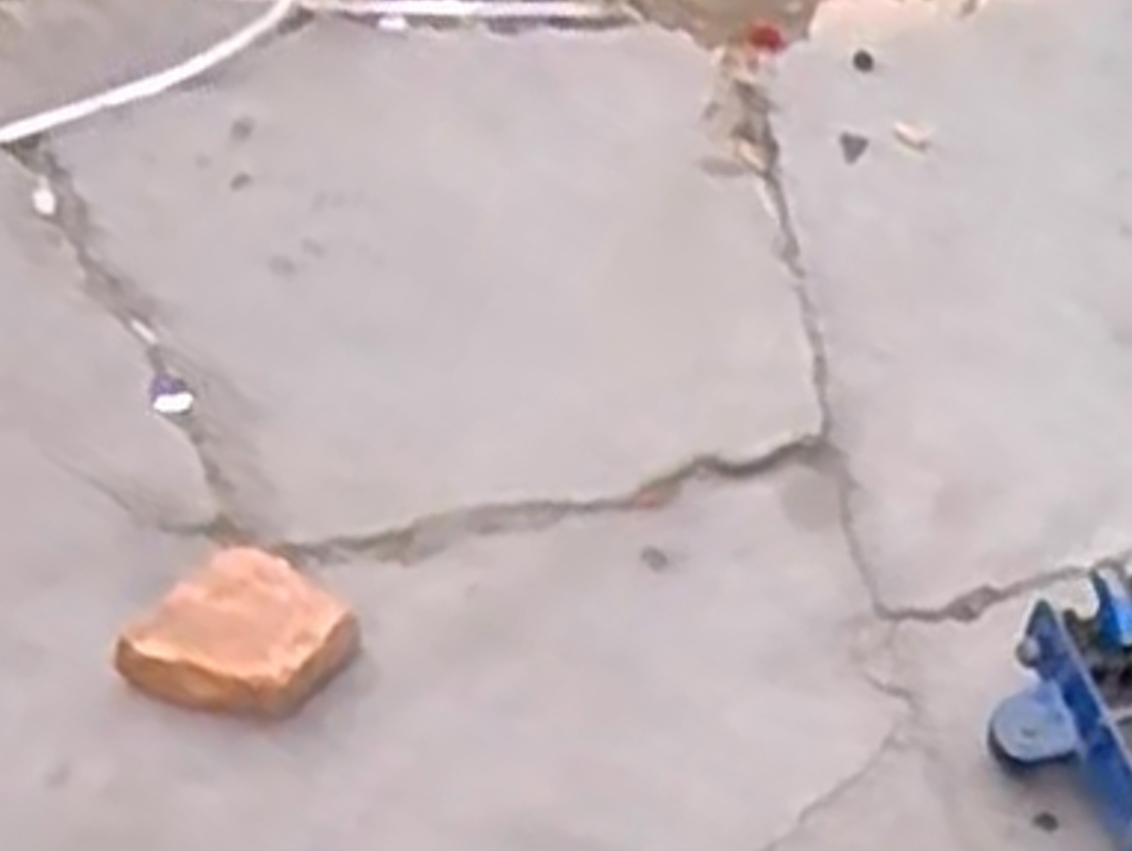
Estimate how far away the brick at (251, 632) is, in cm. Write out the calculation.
Edges: (152, 695), (295, 566)
Actual span ≈ 13.7 cm
Apparent span = √((295 - 152)² + (695 - 566)²) = 193 px
Focal length ≈ 2220 px
Distance = focal length · actual span / apparent span = 2220 · 13.7 / 193 = 157.6 cm
